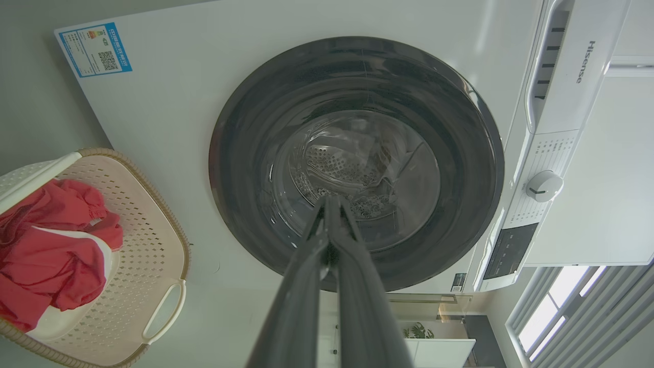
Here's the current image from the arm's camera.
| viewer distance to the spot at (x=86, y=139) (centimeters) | 44.0 |
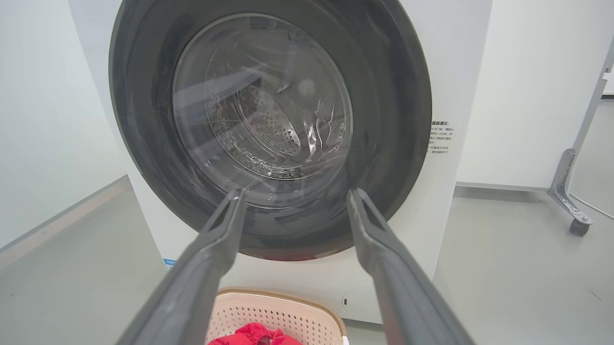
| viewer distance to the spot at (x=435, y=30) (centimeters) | 32.2 |
